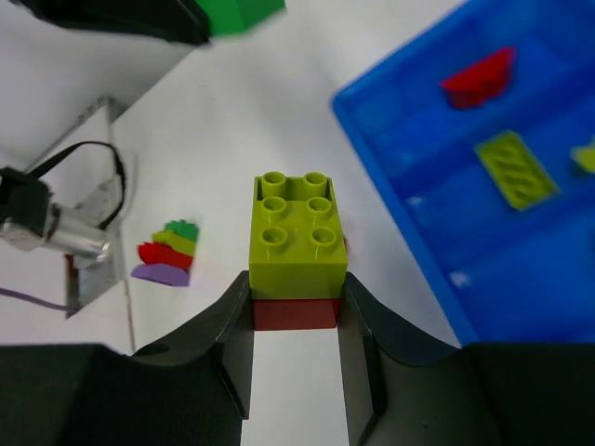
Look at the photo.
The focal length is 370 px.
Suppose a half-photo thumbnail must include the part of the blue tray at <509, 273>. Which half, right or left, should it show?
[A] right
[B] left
A
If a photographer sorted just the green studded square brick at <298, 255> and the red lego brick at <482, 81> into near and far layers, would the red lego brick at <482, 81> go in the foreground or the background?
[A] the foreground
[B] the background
B
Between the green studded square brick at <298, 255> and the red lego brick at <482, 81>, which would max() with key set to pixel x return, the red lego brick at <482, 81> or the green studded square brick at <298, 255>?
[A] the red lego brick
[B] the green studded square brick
A
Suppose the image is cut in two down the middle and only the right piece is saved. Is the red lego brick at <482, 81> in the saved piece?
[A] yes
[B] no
A
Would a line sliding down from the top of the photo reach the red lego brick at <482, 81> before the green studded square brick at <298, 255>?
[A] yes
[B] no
A
